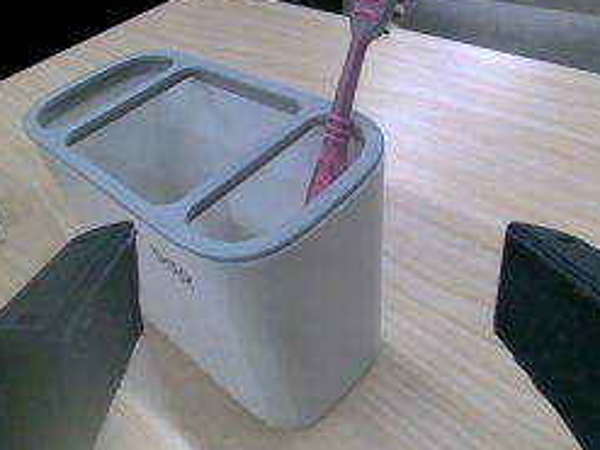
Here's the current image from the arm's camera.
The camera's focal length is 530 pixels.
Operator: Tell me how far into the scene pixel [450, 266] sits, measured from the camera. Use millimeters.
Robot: The depth is 277 millimeters.
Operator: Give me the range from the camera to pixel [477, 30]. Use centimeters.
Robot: About 186.7 centimeters from the camera.
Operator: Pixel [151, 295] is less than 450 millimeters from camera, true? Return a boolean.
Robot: True
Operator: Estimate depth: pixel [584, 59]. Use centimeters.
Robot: About 163.0 centimeters.
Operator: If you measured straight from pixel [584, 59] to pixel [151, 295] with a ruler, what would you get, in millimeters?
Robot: Straight line: 1762 millimeters.
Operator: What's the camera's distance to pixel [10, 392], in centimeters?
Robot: Roughly 6.5 centimeters from the viewpoint.
